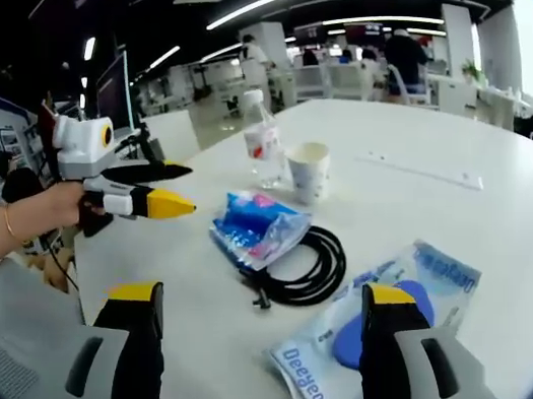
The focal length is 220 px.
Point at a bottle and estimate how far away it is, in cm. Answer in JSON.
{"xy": [265, 151], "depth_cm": 35.2}
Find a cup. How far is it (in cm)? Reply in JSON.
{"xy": [303, 164], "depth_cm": 28.7}
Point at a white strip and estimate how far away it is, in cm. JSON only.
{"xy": [175, 50], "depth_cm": 444.3}
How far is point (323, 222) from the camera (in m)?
0.293
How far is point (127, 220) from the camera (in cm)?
41.8
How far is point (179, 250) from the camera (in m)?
0.308
